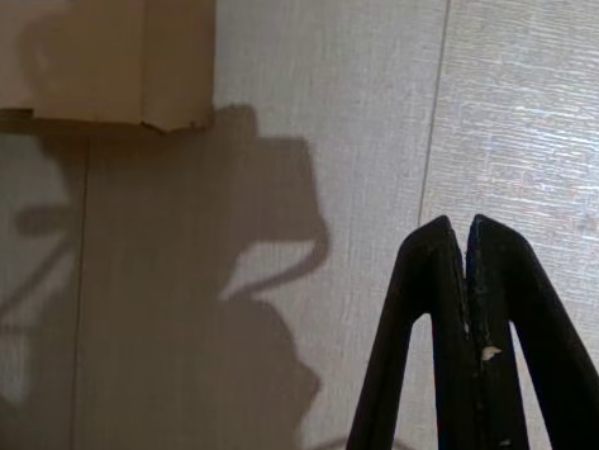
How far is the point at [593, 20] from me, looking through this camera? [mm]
approx. 457 millimeters
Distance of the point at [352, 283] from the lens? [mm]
approx. 500 millimeters
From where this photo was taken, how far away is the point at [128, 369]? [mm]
approx. 524 millimeters
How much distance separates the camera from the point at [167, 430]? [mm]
approx. 527 millimeters
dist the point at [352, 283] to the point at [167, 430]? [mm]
approx. 152 millimeters
